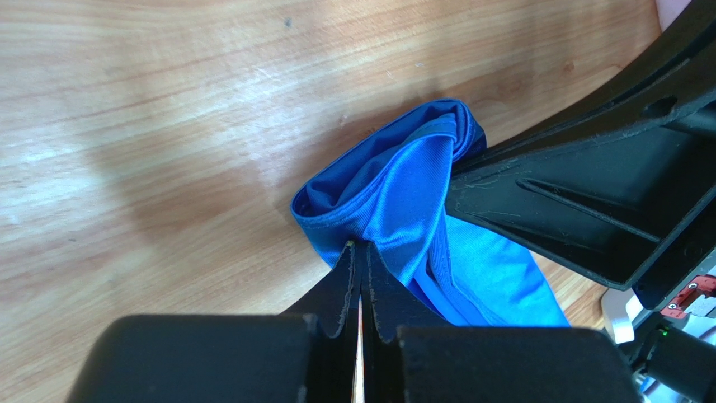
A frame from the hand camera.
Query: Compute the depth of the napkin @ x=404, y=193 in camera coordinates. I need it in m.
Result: ~0.133 metres.
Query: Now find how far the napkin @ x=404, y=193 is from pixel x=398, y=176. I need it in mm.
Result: ~7 millimetres.
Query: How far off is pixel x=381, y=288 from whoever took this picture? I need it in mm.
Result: ~96 millimetres.
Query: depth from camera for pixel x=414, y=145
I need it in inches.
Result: ~5.1 inches.
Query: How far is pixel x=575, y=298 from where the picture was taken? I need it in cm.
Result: ~29.6 centimetres.
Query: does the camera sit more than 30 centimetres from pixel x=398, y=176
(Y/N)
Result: N.
